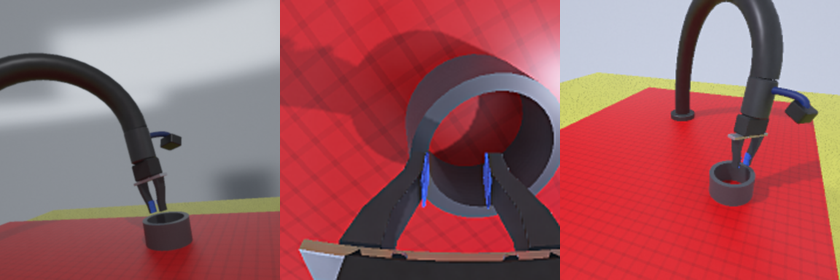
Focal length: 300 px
<question>How far from the camera would you say the spot at pixel (x=362, y=39) is, in meters? Round it. Tell me briefly.</question>
<answer>0.17 metres or so.</answer>
<question>Report the depth value at the spot at pixel (x=319, y=73). [meters] Round it. Tell me briefly.</question>
<answer>Roughly 0.18 metres.</answer>
<question>Which one is deeper in the image, the spot at pixel (x=502, y=108) or the spot at pixel (x=299, y=0)? Tell me briefly.</question>
<answer>The spot at pixel (x=502, y=108), it's more distant.</answer>
<question>Camera distance of the spot at pixel (x=394, y=139), in meters? Round it. Tell me briefly.</question>
<answer>The camera is 0.21 metres from the spot at pixel (x=394, y=139).</answer>
<question>Where along the depth axis is the spot at pixel (x=440, y=13), counting from the camera, in meters? Round it. Tell me briefly.</question>
<answer>Roughly 0.17 metres.</answer>
